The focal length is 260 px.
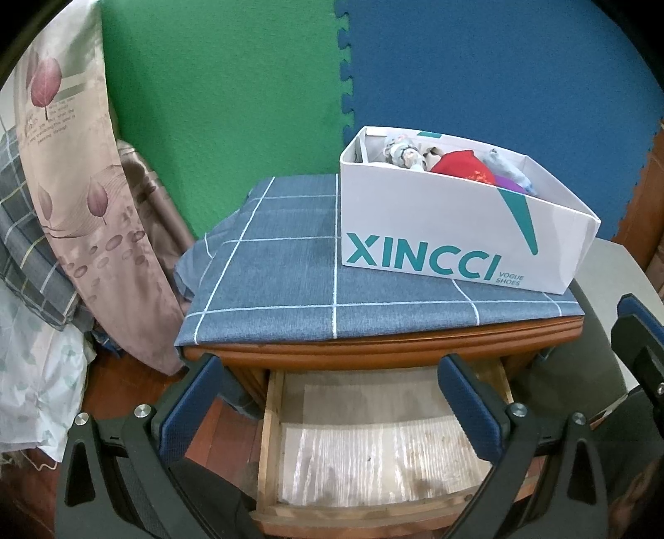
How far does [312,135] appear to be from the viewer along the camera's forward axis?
500 millimetres

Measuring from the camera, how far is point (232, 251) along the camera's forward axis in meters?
0.31

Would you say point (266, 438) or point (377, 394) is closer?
point (266, 438)

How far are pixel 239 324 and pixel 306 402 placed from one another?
24.1 cm

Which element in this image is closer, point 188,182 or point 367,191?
point 367,191

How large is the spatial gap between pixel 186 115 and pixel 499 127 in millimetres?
745

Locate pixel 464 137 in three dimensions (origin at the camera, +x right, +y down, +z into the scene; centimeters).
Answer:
(29.7, -32.3, 44.6)

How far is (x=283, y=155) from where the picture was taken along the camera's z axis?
0.54 metres

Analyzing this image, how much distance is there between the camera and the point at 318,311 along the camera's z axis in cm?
22.2

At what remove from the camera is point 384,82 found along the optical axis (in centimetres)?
39.4

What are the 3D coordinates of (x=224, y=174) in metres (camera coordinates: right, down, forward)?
(-0.270, -0.273, 0.569)

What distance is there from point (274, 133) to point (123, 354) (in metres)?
0.98

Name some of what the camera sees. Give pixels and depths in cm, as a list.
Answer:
- drawer (374, 448): 33.0 cm
- shoebox (457, 232): 22.0 cm

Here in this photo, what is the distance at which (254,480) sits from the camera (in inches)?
18.03

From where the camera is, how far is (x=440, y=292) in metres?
0.24

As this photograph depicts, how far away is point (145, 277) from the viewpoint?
0.52m

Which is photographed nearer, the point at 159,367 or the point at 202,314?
the point at 202,314

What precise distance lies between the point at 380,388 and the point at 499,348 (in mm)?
240
